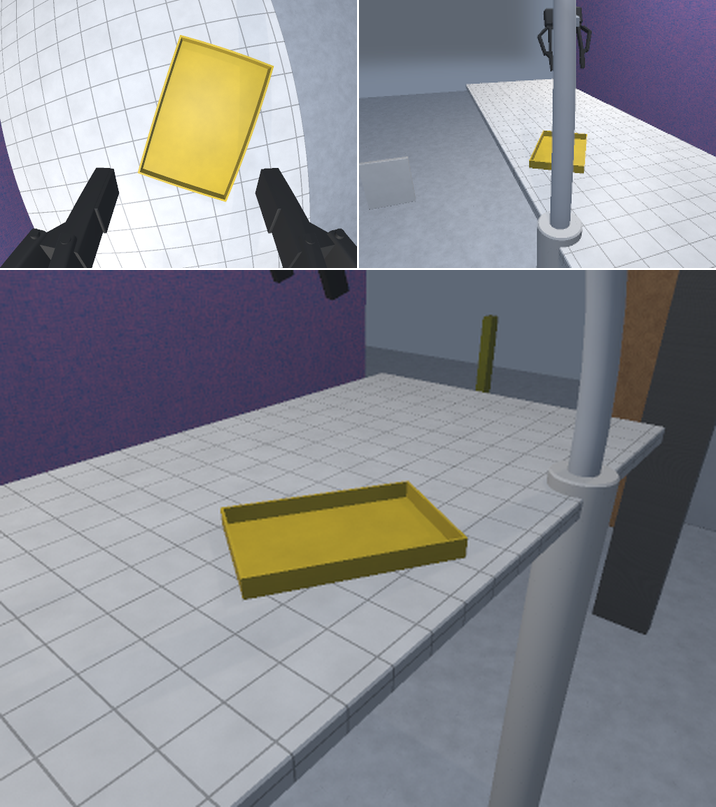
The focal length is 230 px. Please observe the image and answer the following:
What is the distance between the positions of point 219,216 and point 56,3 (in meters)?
0.53

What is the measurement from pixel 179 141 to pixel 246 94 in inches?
5.31

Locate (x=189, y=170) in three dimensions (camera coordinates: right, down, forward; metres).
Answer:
(0.018, 0.062, 0.384)

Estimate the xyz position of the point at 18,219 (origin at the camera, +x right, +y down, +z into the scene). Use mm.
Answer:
(-417, 222, 461)

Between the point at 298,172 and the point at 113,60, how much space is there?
0.39 metres

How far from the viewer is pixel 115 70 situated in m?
0.38

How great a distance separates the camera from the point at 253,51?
13.77 inches

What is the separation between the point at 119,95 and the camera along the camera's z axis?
1.255ft

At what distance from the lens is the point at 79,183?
1.358 feet

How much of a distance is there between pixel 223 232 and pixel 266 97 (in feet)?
0.84

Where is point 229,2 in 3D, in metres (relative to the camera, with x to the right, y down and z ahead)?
(0.088, -0.228, 0.342)

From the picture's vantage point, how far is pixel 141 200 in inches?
15.90

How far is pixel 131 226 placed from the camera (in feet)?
1.36

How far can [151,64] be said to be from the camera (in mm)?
370

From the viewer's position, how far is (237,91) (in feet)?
1.18

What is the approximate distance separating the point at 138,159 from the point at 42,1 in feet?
1.31

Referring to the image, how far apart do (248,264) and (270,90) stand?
0.35 m

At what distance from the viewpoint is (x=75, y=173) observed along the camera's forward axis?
1.351ft
